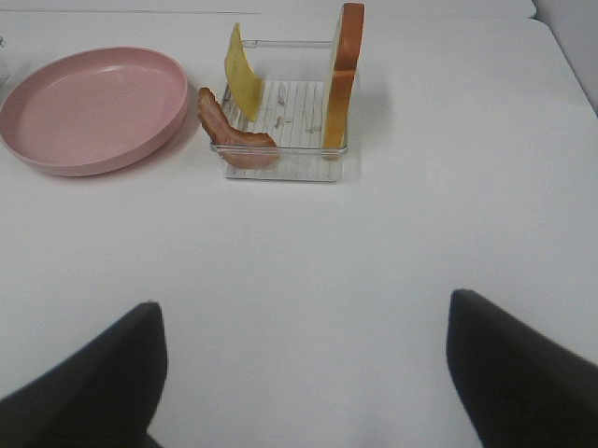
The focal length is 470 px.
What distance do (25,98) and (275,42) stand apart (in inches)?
11.65

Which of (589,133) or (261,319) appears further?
(589,133)

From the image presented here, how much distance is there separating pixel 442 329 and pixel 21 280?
0.36 m

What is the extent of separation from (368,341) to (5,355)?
283 mm

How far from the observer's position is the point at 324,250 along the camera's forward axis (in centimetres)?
42.1

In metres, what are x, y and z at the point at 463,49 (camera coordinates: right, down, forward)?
(0.216, -0.208, 0.618)

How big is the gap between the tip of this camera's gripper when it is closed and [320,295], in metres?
0.28

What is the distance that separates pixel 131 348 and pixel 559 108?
568 millimetres

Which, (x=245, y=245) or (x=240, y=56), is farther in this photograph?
(x=240, y=56)

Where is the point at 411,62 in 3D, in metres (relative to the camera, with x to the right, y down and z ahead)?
(0.144, -0.187, 0.603)

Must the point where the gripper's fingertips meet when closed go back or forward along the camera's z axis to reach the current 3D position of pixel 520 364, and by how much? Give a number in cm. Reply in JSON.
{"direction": "back", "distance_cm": 3.3}

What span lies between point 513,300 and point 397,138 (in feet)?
0.69

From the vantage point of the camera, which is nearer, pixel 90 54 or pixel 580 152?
pixel 580 152

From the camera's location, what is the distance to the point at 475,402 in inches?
4.21

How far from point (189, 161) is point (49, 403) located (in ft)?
1.44

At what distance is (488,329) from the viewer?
0.10 meters

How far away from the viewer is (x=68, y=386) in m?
0.08

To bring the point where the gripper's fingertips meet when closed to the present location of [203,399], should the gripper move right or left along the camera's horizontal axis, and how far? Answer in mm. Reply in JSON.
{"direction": "left", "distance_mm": 70}

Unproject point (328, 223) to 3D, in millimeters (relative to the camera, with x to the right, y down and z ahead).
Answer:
(28, 16, 441)

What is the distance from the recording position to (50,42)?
65.5 cm

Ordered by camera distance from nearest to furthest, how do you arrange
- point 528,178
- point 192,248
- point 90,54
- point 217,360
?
point 217,360, point 192,248, point 528,178, point 90,54

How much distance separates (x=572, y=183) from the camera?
1.523ft

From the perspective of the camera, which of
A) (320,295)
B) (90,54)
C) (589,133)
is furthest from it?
(90,54)

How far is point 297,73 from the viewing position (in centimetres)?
58.2

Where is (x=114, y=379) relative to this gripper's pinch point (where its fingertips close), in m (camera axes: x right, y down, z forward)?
(-0.035, 0.001, -0.031)

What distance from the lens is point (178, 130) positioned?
20.95 inches

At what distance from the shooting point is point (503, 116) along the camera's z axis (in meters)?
0.53
